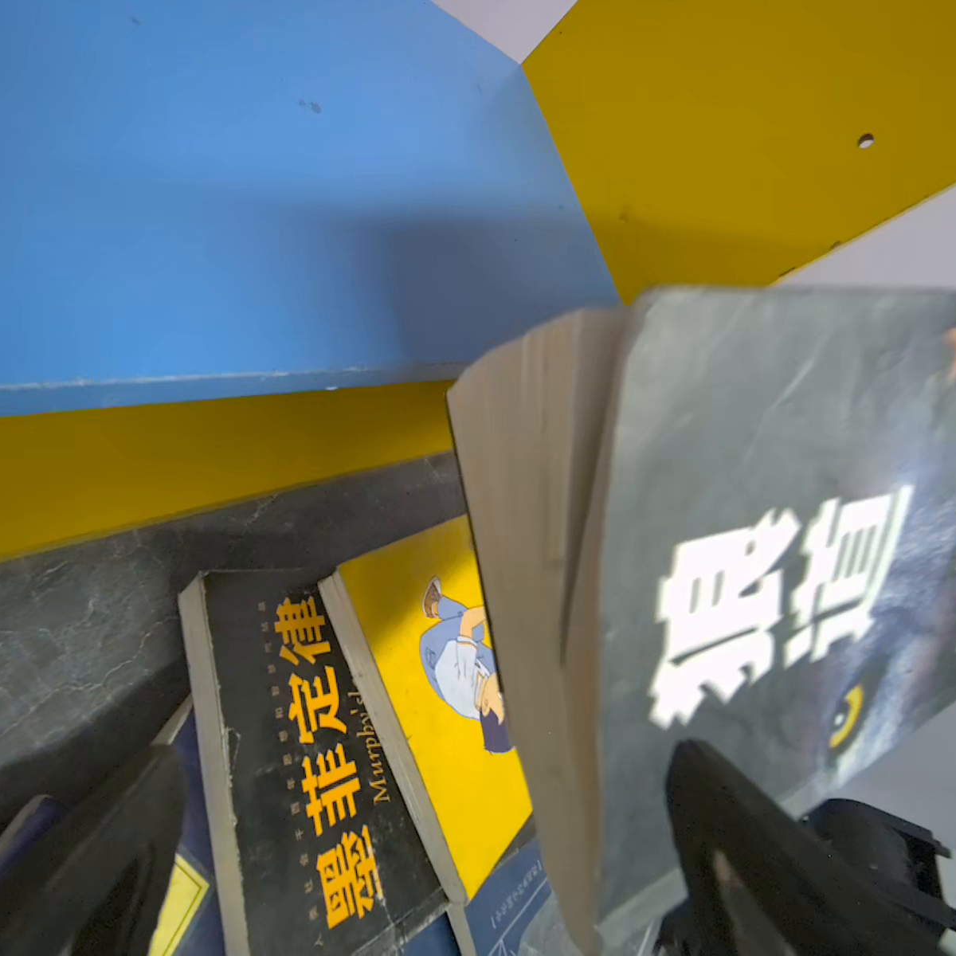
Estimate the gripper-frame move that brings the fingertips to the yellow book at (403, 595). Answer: 0.003 meters left, 0.084 meters down and 0.152 meters forward.
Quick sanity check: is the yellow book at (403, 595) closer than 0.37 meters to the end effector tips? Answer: Yep.
